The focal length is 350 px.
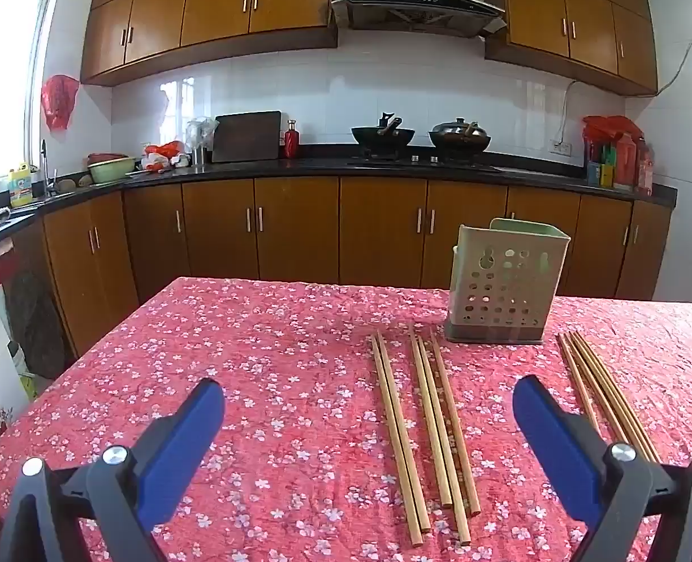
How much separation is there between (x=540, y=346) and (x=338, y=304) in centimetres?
28.8

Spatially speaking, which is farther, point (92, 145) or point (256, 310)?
point (92, 145)

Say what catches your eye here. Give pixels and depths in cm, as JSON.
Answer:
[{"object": "counter", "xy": [202, 345], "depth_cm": 39.4}, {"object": "pale perforated utensil holder", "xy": [505, 280], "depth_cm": 36.9}]

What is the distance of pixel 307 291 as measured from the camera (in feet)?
1.780

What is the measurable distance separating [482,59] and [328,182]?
1.290 m

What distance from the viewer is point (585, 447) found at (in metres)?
0.063

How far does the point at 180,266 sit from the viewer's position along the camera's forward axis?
1.648 metres

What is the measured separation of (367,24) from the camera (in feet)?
5.155

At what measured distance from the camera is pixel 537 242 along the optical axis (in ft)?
1.128

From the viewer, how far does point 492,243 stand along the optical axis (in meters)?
0.353

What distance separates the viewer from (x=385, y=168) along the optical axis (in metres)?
1.449

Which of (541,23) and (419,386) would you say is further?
(541,23)

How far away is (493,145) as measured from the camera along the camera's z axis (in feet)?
6.085

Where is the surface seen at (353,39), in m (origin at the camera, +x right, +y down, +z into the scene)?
(0.019, -1.424, 1.694)

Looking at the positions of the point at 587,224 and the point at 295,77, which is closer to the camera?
the point at 587,224

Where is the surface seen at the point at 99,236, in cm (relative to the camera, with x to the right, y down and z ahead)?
(-120.0, -21.8, 136.6)

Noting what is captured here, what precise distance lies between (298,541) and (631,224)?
2044mm

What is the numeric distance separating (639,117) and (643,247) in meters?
0.951
